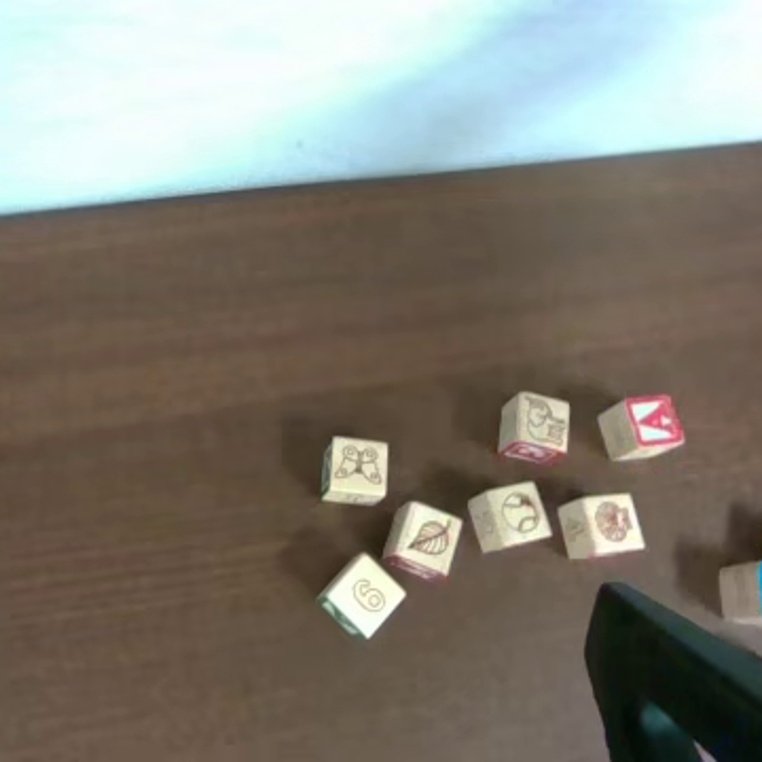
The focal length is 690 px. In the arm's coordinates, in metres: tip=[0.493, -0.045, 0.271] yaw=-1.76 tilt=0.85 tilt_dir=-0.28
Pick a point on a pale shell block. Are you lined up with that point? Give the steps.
Pale shell block: pixel (363, 593)
Where the gripper would land, going straight down: (224, 653)
Gap right in the image ≈ 0.067 m
Gap up in the image ≈ 0.028 m
Image right, in the arm's axes = (cos(yaw), sin(yaw)) = (cos(-1.76), sin(-1.76)) = (-0.188, -0.982)
Image up, in the arm's axes = (-sin(yaw), cos(yaw)) = (0.982, -0.188)
Move = gap right · image right + gap up · image up = 0.067 · (-0.188, -0.982) + 0.028 · (0.982, -0.188) = (0.015, -0.071) m
Target = tip + move = (0.493, -0.045) + (0.015, -0.071) = (0.508, -0.116) m
Length of the move = √(0.015² + (-0.071)²) = 0.073 m
Lined up (within 0.02 m)? 0.073 ≥ 0.02, so no
